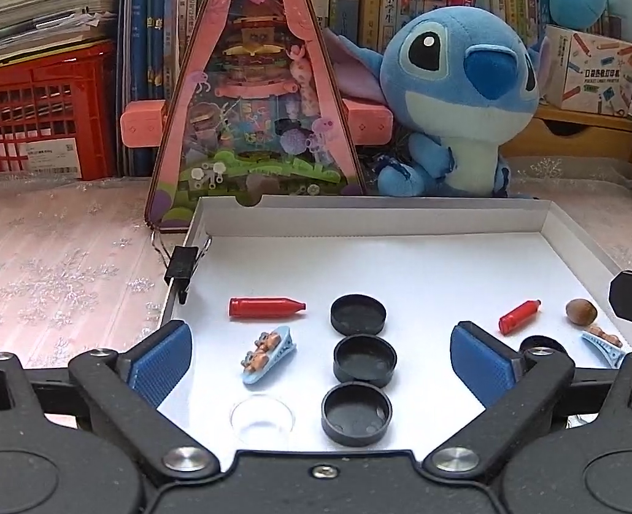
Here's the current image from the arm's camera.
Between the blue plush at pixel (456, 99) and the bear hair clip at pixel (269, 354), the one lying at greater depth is the blue plush.
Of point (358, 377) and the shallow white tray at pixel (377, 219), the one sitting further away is the shallow white tray at pixel (377, 219).
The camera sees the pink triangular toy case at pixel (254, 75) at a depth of 31.9cm.
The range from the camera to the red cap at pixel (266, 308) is 26.9cm.
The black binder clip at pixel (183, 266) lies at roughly 25.7cm from the camera.
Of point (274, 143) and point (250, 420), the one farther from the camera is point (274, 143).
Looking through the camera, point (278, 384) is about 23.2cm away.
